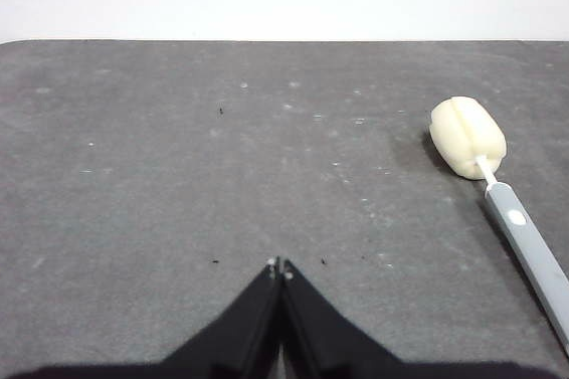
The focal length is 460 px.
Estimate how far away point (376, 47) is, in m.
0.71
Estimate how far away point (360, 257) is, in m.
0.31
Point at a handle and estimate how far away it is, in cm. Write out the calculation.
Location: (568, 316)
Edges: (534, 289), (564, 274)
Size in pixels = sqrt((564 - 534)**2 + (289 - 274)**2) = 34 px
Real size ~ 2.0 cm
Distance from the camera = focal length * real size / size in pixels = 460 * 2.0 / 34 = 27.1 cm
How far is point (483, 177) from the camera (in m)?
0.39
